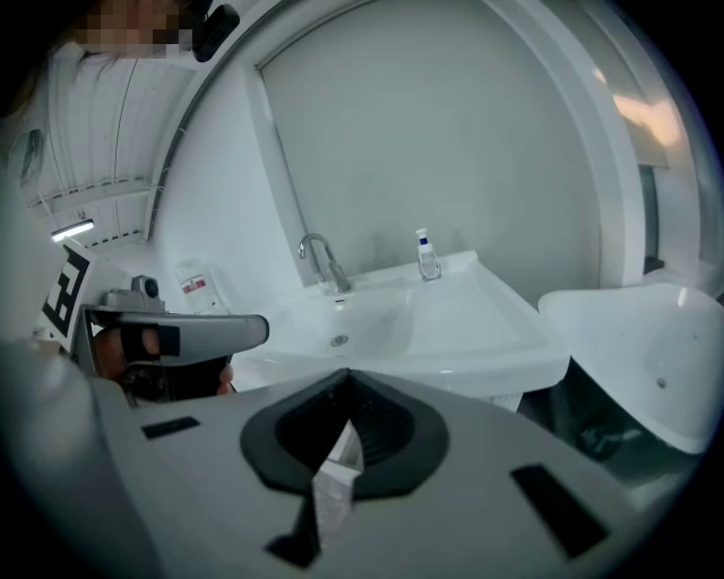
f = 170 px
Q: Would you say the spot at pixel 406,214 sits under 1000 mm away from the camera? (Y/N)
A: Y
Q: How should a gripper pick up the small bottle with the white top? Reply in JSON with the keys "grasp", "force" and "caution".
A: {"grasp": "around the body, below the top", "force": "gentle", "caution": "keep it upright and avoid pressing the top"}
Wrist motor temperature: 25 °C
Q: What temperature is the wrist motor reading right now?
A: The wrist motor is reading 25 °C.
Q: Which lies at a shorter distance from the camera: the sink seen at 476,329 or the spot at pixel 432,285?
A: the sink seen at 476,329
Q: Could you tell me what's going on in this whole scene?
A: A wide fisheye view looks over a grey gripper with black parts towards a white basin with a curved metal tap and a small bottle on its rim. Another white basin stands to the right, and on the left a hand is near a second grey device with a black-and-white marker. The walls are pale and a lit lamp hangs from the ceiling.
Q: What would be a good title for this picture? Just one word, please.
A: Washbasin
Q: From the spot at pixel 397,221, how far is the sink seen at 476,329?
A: 592 mm
